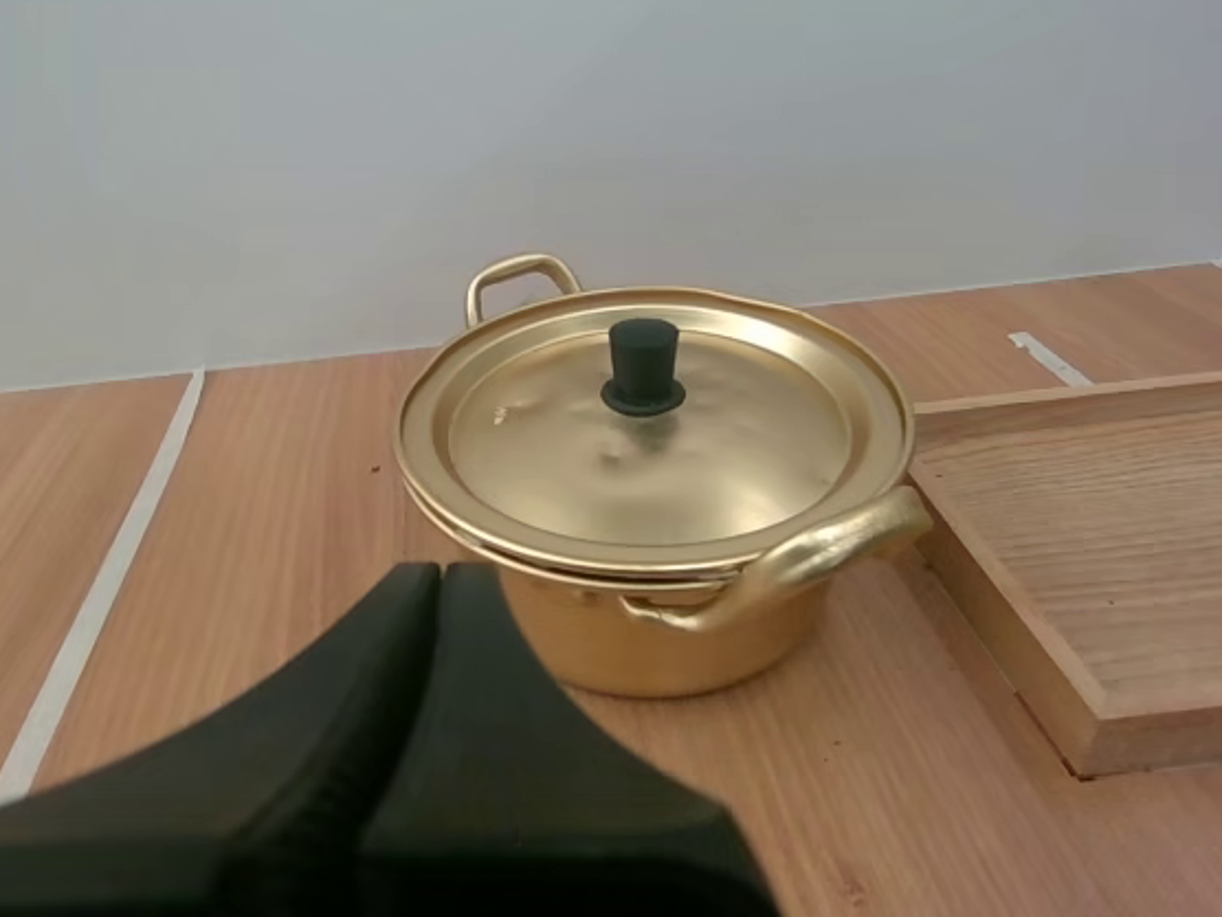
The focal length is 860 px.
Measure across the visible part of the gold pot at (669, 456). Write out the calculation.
Physical size ~ 18.7 cm
Edges: (496, 265), (811, 626)
Size in pixels = sqrt((811 - 496)**2 + (626 - 265)**2) = 479 px
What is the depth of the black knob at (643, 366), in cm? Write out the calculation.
Physical size ~ 3.1 cm
Edges: (643, 319), (643, 416)
Size in pixels = 416 - 319 = 97 px
Distance from the camera = focal length * physical size / size in pixels = 860 * 3.1 / 97 = 27.5 cm
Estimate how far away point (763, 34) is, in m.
0.429
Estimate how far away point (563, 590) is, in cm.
23.6
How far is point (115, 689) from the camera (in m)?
0.295
